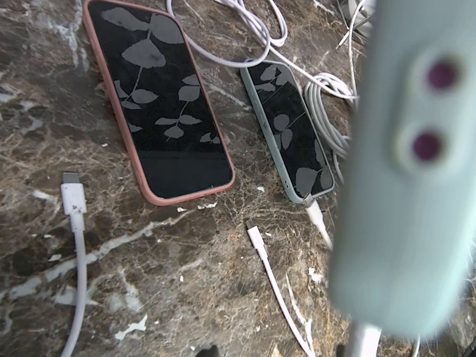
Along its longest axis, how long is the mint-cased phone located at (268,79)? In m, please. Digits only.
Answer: 0.147
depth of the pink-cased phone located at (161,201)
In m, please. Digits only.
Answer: 0.188
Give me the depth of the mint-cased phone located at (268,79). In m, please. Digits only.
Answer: 0.297
